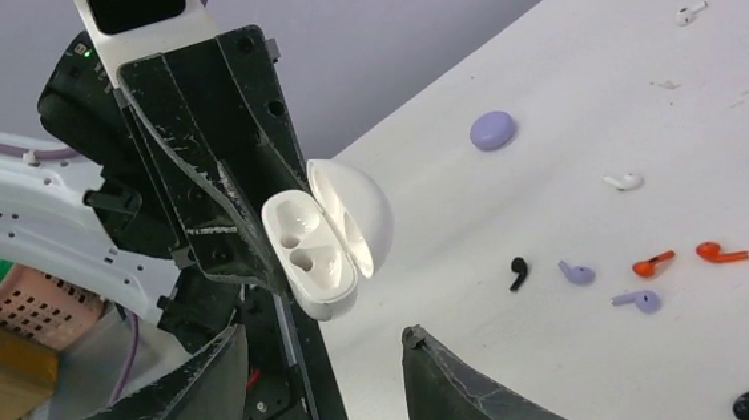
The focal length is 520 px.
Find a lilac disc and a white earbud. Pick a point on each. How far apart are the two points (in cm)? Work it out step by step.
Lilac disc: pixel (492, 130), depth ≈ 58.1 cm
White earbud: pixel (687, 13), depth ≈ 53.6 cm
Gap in the image plane ≈ 22.0 cm
Depth gap = 58.1 − 53.6 = 4.5 cm
Distance = √(gap in the image plane² + depth gap²) = √(22.0² + 4.5²) = 22.5 cm
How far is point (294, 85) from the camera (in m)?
0.740
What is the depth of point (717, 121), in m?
0.452
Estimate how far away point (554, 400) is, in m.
0.403
